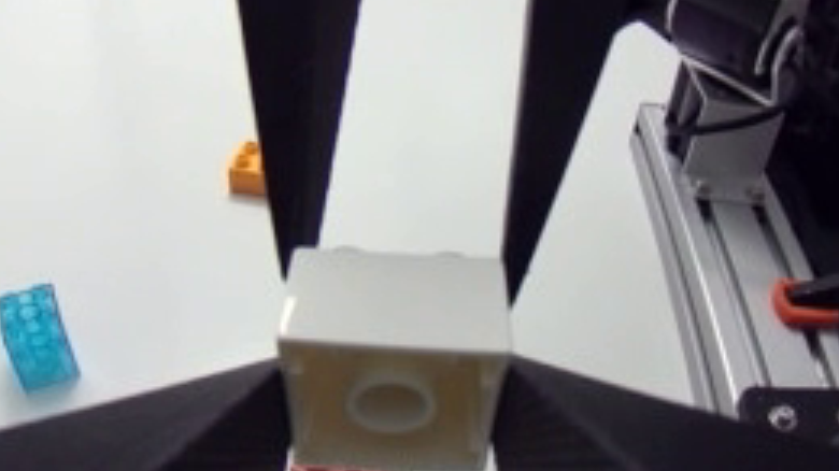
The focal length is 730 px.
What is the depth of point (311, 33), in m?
0.116
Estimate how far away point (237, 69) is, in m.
0.610
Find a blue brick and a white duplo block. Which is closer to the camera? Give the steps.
Blue brick: pixel (37, 333), depth ≈ 31.4 cm
White duplo block: pixel (395, 369), depth ≈ 9.7 cm
Depths: 9.7 < 31.4
Answer: white duplo block
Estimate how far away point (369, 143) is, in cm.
52.5
